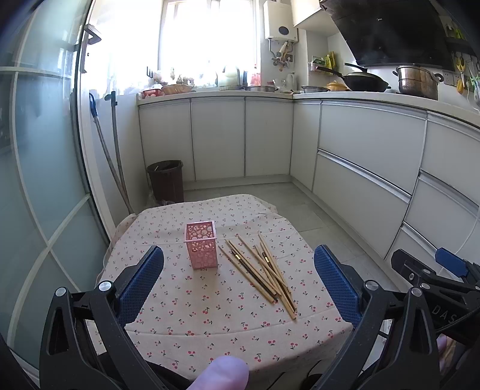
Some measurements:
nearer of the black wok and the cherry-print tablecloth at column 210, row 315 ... the cherry-print tablecloth
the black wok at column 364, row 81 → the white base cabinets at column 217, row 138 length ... 113.6 cm
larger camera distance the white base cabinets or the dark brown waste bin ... the white base cabinets
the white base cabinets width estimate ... 40.2 cm
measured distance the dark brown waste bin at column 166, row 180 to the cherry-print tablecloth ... 96.9 cm
